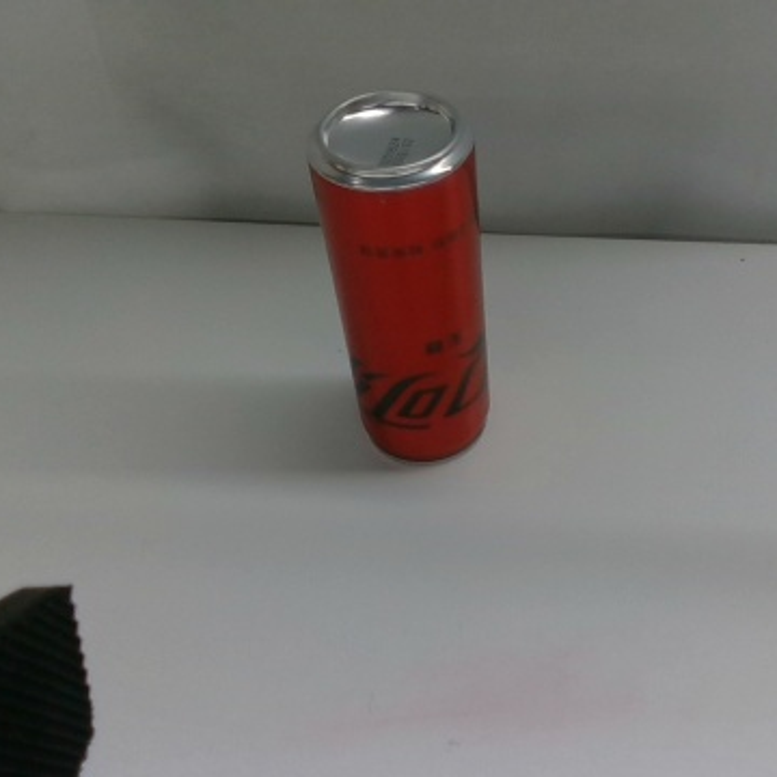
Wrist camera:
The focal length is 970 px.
- Along the direction of approach, how far does the red can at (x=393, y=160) lie ahead of the tips?
- About 0.228 meters
- The red can: lateral and vertical shift needed to align the TCP?
- Left by 0.028 meters; up by 0.033 meters
